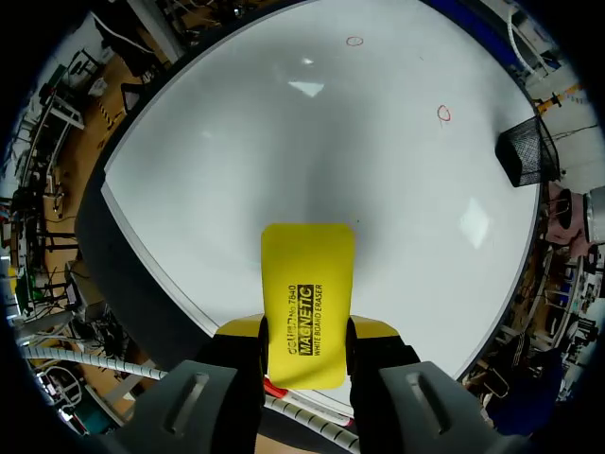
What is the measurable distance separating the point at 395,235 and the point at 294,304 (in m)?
0.121

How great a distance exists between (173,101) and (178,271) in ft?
0.675

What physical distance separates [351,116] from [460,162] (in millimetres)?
141

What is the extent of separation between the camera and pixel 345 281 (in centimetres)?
9.2

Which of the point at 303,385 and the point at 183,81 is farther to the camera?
the point at 183,81

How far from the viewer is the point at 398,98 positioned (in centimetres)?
17.2

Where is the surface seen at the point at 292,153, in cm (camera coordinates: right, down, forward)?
(-1.3, -6.9, 16.9)

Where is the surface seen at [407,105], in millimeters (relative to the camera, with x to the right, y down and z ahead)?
(114, -143, 172)

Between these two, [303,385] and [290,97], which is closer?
[303,385]

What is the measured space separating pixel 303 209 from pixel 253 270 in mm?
68

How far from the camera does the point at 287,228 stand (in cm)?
9.5

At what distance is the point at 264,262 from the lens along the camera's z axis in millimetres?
94

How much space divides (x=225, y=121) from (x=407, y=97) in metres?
0.206

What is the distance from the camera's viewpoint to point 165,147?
0.543 feet

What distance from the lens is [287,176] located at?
16.8 centimetres

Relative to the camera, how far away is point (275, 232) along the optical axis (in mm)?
95

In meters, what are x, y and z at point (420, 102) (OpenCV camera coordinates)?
(0.135, -0.154, 0.173)

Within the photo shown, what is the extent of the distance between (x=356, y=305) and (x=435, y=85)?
0.976ft

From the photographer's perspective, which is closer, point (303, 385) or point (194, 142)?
point (303, 385)

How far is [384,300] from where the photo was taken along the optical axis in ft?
0.553

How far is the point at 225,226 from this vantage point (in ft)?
0.545
